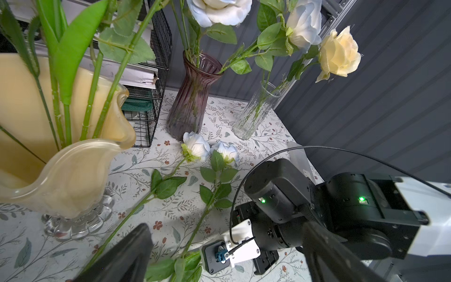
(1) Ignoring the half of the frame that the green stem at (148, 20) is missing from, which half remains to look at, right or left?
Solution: Left.
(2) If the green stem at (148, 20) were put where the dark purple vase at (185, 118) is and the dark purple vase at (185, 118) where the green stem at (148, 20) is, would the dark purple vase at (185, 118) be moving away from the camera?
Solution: No.
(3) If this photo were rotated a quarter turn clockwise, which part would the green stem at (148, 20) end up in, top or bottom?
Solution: Top.
